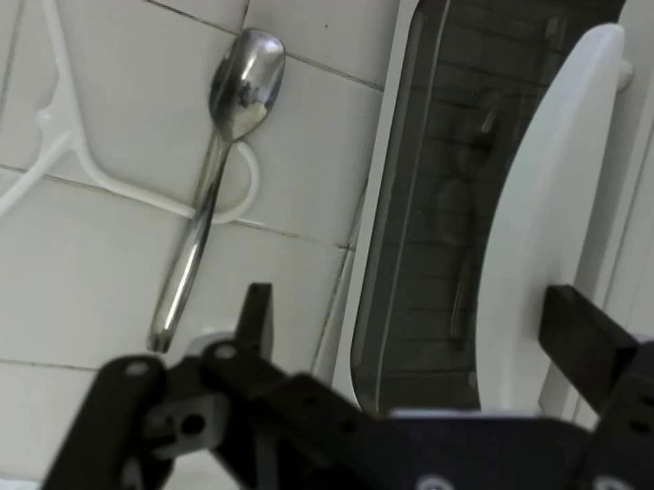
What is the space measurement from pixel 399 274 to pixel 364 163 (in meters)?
0.092

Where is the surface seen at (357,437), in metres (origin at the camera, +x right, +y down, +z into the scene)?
(0.005, 0.031, 0.081)

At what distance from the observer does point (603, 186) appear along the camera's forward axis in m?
0.167

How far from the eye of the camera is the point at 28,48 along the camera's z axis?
26.3cm

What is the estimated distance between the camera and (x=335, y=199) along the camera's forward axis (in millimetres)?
349

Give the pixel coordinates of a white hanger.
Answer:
[75,122]

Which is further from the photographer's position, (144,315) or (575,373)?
(144,315)

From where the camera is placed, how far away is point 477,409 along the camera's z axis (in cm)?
34.3

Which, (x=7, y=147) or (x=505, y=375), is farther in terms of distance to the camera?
(x=7, y=147)

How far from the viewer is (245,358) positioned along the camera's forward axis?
11.3cm

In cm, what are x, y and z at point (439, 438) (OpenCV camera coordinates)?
(2.0, 3.4, 8.8)

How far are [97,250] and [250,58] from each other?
0.475 feet

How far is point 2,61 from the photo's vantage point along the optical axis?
0.260 meters

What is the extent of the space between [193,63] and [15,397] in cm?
22.9

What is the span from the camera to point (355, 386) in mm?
326

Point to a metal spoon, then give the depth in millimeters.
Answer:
(248, 88), 283 millimeters

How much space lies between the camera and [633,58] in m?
0.162

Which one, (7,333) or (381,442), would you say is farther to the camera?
(7,333)

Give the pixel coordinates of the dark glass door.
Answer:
[435,237]

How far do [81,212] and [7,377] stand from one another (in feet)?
0.359
